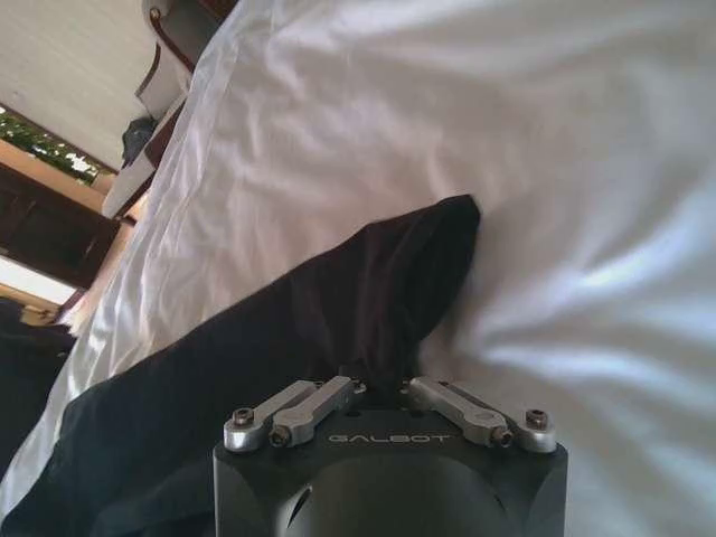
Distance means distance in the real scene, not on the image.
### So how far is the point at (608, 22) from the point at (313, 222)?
0.251 metres

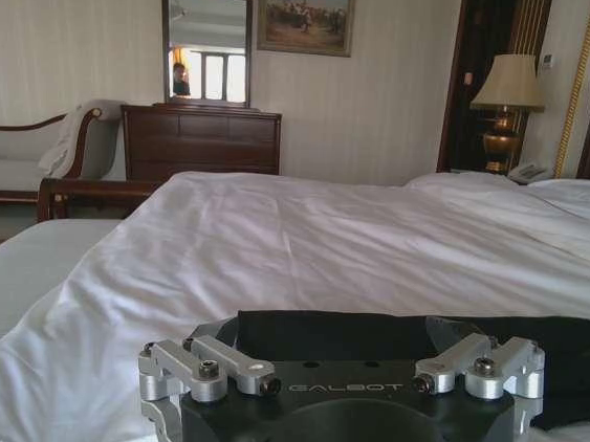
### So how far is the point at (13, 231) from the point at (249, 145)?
1.720 metres

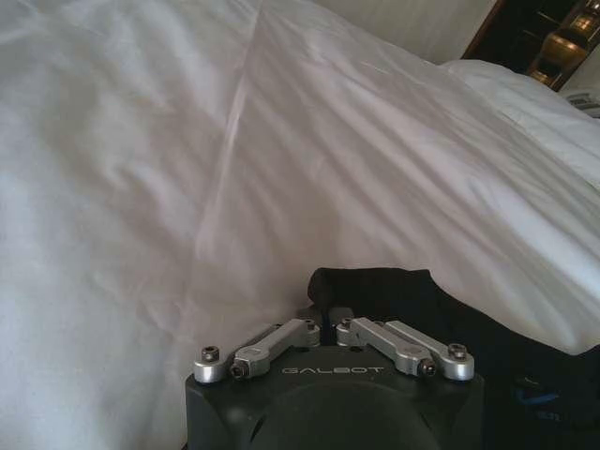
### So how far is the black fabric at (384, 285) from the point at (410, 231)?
0.084 metres

